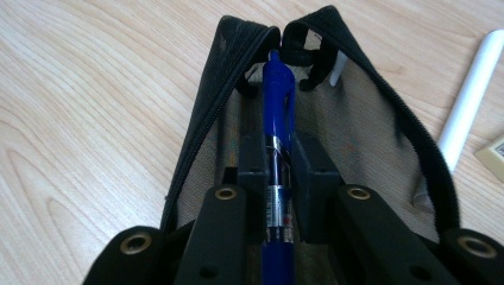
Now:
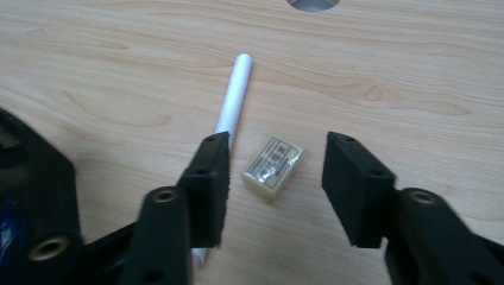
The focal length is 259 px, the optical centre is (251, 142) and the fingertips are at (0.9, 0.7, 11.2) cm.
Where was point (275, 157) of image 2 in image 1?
out of view
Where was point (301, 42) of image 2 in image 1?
out of view
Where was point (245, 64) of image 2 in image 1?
[501, 43]
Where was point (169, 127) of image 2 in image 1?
[401, 78]
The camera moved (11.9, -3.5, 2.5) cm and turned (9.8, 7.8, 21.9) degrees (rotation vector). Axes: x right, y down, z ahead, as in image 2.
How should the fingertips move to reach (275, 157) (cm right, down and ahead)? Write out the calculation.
Same point in image 1: out of view, so can't triangulate
Estimated depth ≈ 14.5 cm
Right of the camera = (x − centre x) × depth / focal length = (275 − 251) × 14.5 / 259 = 1.3 cm
Down from the camera = (y − centre y) × depth / focal length = (157 − 142) × 14.5 / 259 = 0.8 cm
Offset = (right, down, depth) − fingertips = (1.3, 0.8, 14.5) − (0.9, 0.7, 11.2) = (0.4, 0.1, 3.3) cm
If I closed now, would that point be between the fingertips? no
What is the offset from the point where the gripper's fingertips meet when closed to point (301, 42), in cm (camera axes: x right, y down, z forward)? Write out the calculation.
Same point in image 1: out of view, so can't triangulate
Estimated depth ≈ 20.9 cm
Right of the camera = (x − centre x) × depth / focal length = (301 − 251) × 20.9 / 259 = 4.0 cm
Down from the camera = (y − centre y) × depth / focal length = (42 − 142) × 20.9 / 259 = -8.1 cm
Offset = (right, down, depth) − fingertips = (4.0, -8.1, 20.9) − (0.9, 0.7, 11.2) = (3.1, -8.8, 9.7) cm
If I closed now, would that point be between the fingertips? no
